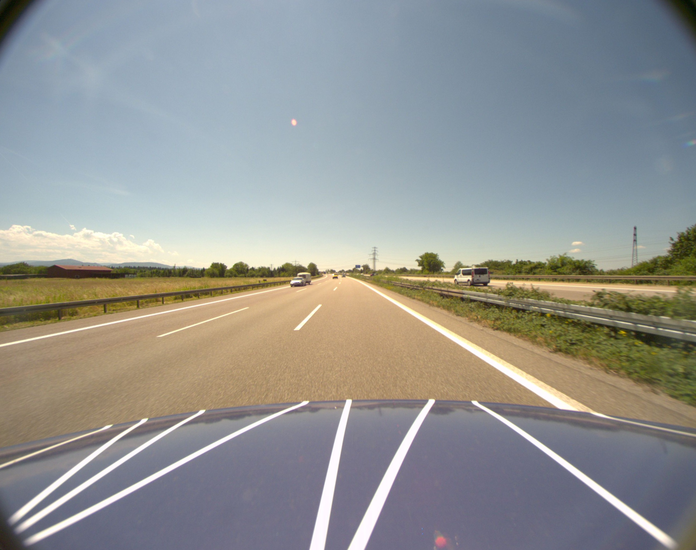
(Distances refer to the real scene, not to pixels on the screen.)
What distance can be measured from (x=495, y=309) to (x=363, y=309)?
5.19 meters

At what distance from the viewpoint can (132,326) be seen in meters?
9.26

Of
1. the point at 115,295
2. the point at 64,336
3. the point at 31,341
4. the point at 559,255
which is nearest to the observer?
the point at 31,341

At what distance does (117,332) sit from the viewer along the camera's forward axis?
27.3 ft

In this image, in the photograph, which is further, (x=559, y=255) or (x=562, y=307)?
(x=559, y=255)

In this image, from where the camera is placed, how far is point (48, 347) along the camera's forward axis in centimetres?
670

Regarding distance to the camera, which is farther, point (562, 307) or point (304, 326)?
point (304, 326)

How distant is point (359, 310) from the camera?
36.6ft

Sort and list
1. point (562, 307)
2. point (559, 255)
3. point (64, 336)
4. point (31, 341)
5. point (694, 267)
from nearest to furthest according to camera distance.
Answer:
point (562, 307) < point (31, 341) < point (64, 336) < point (694, 267) < point (559, 255)

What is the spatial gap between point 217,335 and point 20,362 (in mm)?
3893

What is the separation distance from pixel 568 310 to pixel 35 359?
1201 cm

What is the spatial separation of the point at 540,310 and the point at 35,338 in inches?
593

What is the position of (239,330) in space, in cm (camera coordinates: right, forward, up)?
(-351, 782, -168)

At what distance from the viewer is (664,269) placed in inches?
804

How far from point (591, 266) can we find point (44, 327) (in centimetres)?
4375

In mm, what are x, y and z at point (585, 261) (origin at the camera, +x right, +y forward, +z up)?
(26809, 27732, 1799)

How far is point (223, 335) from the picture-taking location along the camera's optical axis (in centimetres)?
729

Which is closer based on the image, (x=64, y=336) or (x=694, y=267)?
(x=64, y=336)

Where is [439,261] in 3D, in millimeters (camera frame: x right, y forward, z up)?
(27168, 73351, 4774)

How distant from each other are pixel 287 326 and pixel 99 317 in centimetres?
1055

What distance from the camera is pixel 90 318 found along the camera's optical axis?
1149 centimetres

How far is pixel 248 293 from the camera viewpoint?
25.8 m

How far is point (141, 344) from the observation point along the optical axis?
21.5 feet
